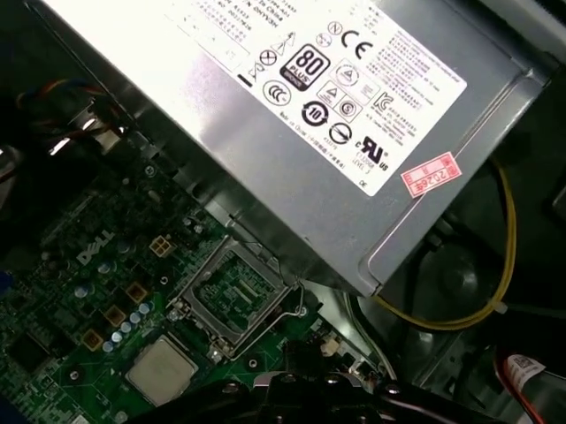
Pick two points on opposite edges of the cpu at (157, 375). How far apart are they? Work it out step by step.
Physical span ≈ 3.3 cm
Endpoints: (141, 392), (182, 352)
Span in the image = sqrt((182 - 141)^2 + (392 - 352)^2) = 57 px
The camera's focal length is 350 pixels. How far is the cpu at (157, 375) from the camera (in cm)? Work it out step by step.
Depth = focal length * physical span / span in the image = 350 * 3.3 / 57 = 20.3 cm
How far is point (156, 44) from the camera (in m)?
0.09
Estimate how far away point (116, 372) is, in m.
0.21
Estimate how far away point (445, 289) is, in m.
0.24
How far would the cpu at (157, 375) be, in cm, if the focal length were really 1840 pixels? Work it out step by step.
Depth = focal length * physical span / span in the image = 1840 * 3.3 / 57 = 106.5 cm
